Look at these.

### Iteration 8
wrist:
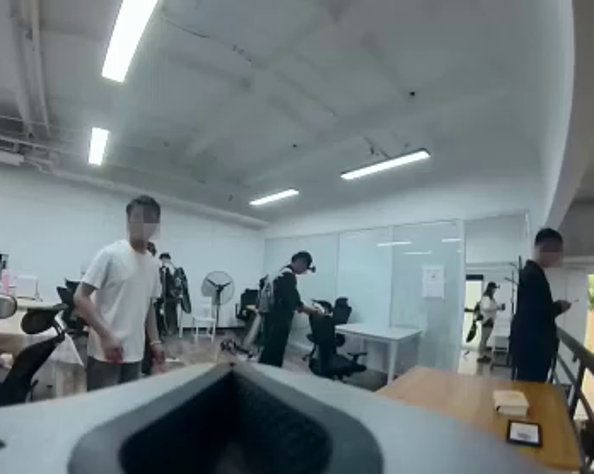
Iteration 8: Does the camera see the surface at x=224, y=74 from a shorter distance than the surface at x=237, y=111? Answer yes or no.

yes

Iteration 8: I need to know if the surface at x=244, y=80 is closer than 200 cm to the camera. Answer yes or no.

no


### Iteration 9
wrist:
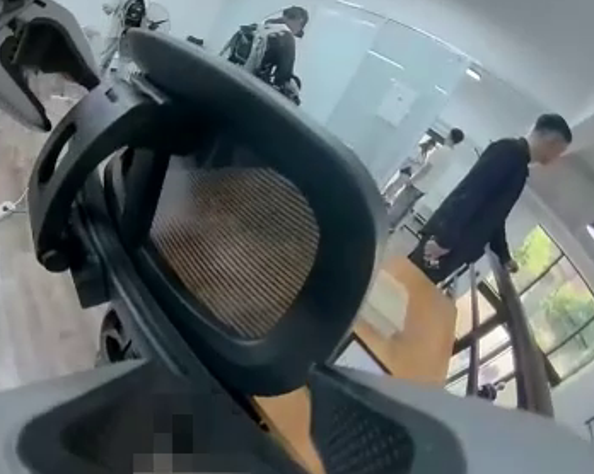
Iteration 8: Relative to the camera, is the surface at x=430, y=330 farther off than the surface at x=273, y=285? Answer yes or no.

yes

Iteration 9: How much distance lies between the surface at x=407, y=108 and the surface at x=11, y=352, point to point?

It's about 389 cm.

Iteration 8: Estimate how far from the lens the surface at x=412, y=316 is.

Estimated at 389 cm.

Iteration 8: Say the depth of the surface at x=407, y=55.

That's 251 cm.

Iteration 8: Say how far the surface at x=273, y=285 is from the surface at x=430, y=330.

Around 266 cm, point to point.

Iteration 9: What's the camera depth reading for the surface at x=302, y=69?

Depth: 335 cm.

